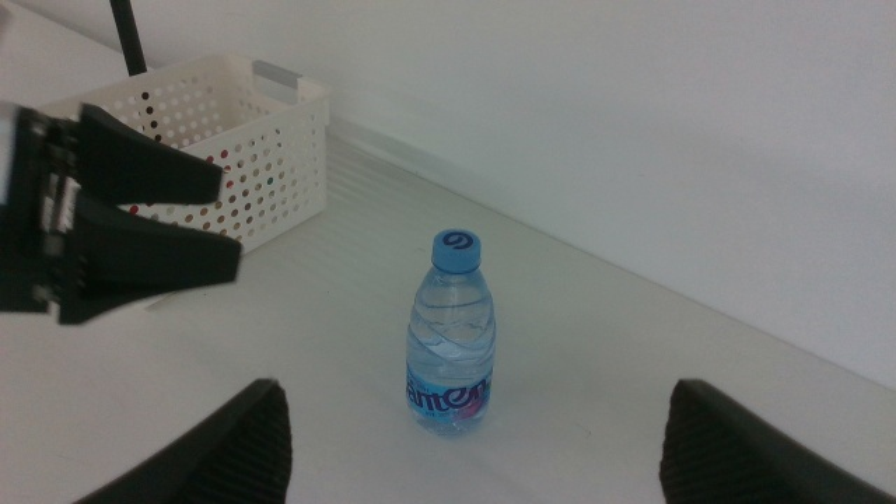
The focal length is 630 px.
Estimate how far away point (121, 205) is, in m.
0.331
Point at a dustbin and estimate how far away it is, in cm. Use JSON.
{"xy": [266, 133], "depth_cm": 61.3}
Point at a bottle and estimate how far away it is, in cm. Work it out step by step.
Pixel: (451, 338)
Opposite edges: (408, 331), (496, 333)
Apparent span = sqrt((496 - 408)^2 + (333 - 331)^2) = 88 px
True span: about 6.1 cm
Distance from the camera = focal length * true span / apparent span = 630 * 6.1 / 88 = 43.7 cm
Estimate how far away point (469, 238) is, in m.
0.395
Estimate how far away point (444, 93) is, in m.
0.713
